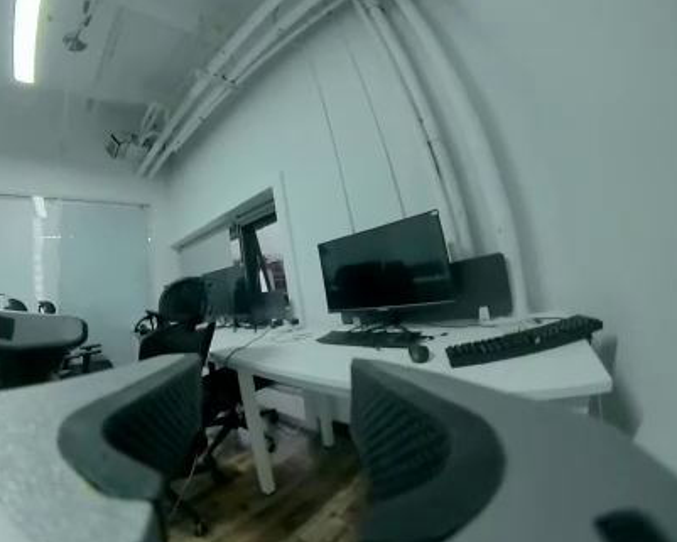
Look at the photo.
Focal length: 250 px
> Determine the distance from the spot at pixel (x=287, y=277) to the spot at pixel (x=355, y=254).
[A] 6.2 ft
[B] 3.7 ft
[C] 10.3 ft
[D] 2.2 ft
D
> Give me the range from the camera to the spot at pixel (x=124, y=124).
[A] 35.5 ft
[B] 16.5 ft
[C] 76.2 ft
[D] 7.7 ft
D
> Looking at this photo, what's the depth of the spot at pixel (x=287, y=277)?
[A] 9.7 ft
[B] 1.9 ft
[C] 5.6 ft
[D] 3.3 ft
C
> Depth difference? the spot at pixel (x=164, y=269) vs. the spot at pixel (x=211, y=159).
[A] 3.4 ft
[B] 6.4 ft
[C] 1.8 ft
C
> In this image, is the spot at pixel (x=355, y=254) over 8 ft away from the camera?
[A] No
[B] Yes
A
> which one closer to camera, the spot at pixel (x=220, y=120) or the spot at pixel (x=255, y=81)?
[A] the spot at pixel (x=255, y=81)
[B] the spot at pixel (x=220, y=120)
A
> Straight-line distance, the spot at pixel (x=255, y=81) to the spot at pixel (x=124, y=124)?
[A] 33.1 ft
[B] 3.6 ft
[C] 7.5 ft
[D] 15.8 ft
C
